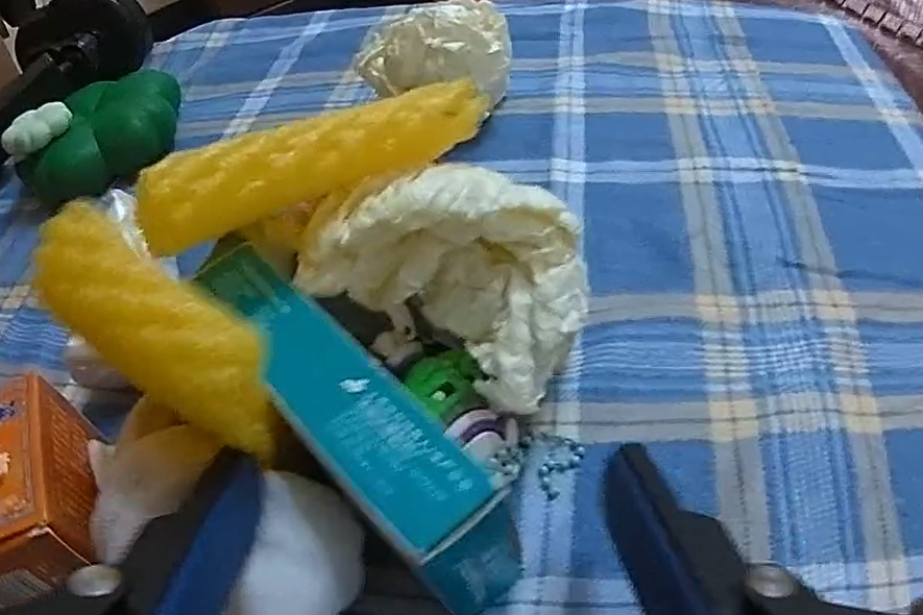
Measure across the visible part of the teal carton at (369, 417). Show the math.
Real size: about 2.0 cm
Endpoints: (318, 462), (405, 387)
Apparent size = sqrt((405 - 318)^2 + (462 - 387)^2) = 115 px
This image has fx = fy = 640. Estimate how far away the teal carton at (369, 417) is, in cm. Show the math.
Distance from the camera = focal length * real size / apparent size = 640 * 2.0 / 115 = 11.1 cm
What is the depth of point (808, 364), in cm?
15.3
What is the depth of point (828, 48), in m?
0.27
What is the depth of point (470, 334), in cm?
14.2
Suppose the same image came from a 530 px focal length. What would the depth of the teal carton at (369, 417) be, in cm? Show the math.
Distance from the camera = focal length * real size / apparent size = 530 * 2.0 / 115 = 9.2 cm
